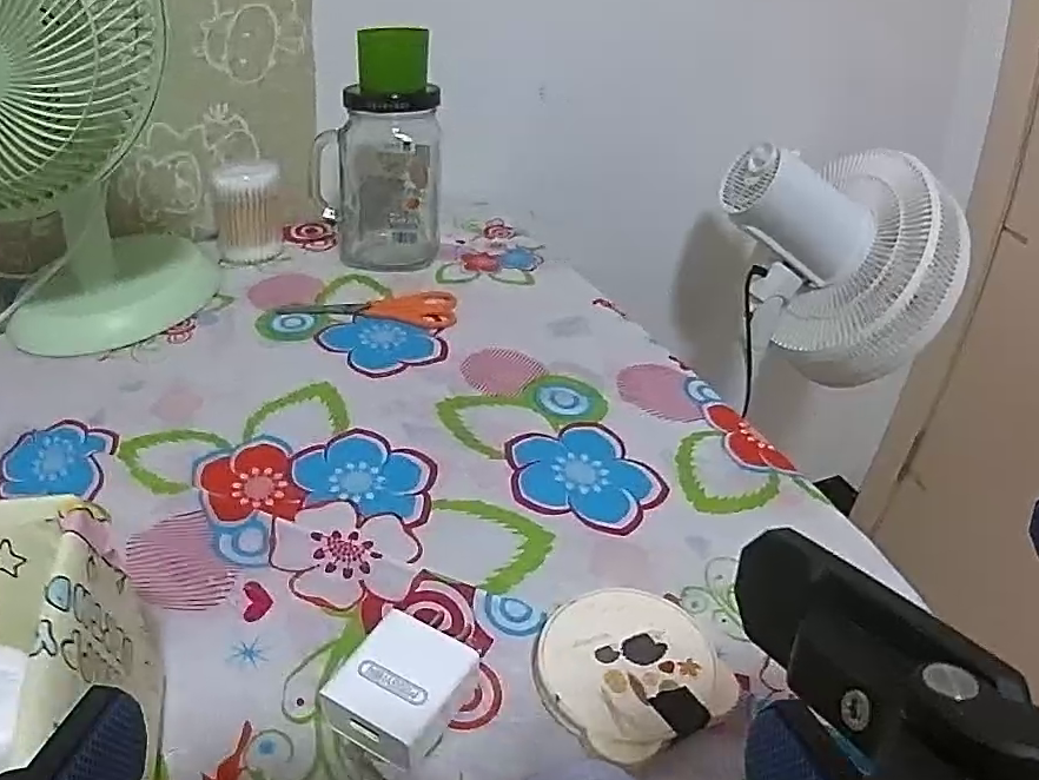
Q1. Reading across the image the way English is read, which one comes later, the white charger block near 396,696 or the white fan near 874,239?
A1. the white fan

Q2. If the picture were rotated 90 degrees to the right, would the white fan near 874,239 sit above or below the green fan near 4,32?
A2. below

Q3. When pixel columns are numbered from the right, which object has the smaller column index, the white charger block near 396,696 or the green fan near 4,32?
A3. the white charger block

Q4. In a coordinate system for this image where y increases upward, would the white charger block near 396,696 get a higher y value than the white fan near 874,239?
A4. no

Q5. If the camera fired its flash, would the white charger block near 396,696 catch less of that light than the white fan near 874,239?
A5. no

